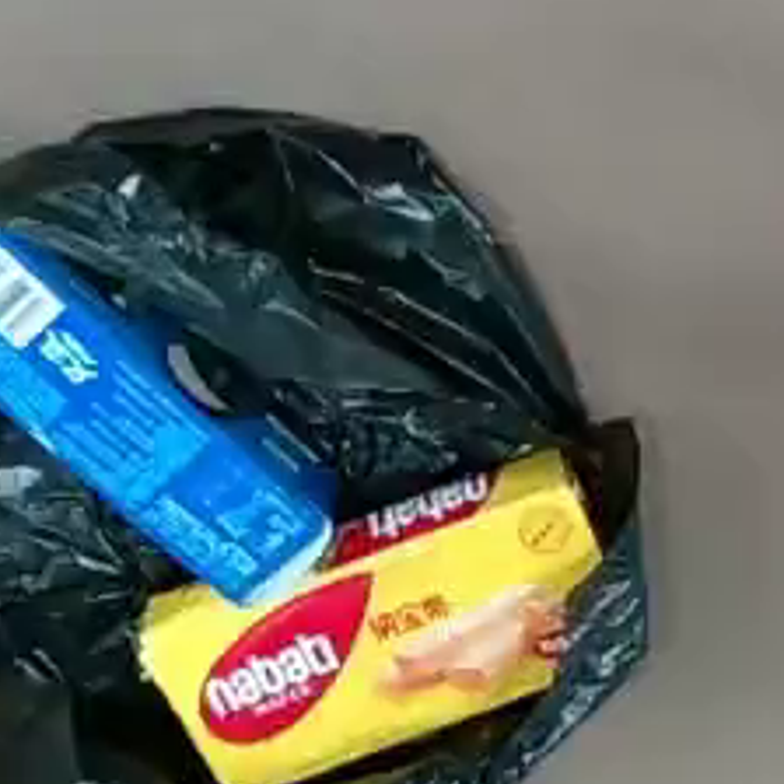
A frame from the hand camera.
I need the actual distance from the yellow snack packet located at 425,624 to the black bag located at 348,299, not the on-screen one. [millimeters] 152 mm
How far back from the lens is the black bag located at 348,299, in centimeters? 53.8 cm
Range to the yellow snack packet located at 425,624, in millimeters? 586 mm
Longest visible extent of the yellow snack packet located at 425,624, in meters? 0.198 m
